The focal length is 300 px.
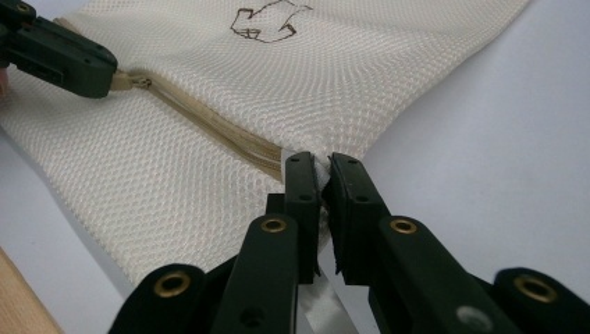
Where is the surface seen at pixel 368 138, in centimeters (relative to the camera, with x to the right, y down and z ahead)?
(3.1, -1.2, 12.8)

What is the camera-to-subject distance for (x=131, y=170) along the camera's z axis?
0.150 metres

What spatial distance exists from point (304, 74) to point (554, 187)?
5.89 inches

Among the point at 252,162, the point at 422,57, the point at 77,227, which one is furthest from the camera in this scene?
the point at 422,57

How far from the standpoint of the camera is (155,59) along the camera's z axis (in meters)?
0.200

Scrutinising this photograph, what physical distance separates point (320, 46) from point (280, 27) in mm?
44

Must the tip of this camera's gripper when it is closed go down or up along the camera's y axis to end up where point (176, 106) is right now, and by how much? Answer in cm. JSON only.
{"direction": "up", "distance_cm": 4.1}

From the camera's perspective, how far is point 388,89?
14.8cm

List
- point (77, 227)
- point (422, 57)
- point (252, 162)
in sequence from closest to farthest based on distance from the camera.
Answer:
point (252, 162) < point (77, 227) < point (422, 57)

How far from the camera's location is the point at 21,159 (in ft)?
0.592

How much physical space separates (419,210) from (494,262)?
39mm

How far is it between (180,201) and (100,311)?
6.1cm

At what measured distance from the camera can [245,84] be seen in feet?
0.570

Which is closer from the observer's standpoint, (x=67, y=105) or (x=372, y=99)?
(x=372, y=99)

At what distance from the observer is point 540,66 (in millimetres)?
206

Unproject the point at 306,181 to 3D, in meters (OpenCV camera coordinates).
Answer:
(0.003, 0.004, 0.085)

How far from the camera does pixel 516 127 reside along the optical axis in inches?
7.04

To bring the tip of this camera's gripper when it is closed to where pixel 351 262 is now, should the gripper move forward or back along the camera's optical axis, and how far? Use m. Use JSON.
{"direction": "back", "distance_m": 0.035}

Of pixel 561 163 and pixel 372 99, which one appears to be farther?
pixel 561 163

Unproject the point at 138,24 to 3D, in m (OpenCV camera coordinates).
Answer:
(-0.130, -0.119, 0.251)

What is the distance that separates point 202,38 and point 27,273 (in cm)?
18.4

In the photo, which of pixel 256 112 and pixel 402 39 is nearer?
pixel 256 112

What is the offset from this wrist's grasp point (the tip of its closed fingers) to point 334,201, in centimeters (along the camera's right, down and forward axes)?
(0.3, 0.4, -2.3)

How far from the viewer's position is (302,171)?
0.298 ft

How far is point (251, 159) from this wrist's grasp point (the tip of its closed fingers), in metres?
0.035

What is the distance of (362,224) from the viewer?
7.5cm

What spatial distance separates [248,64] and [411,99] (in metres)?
0.107
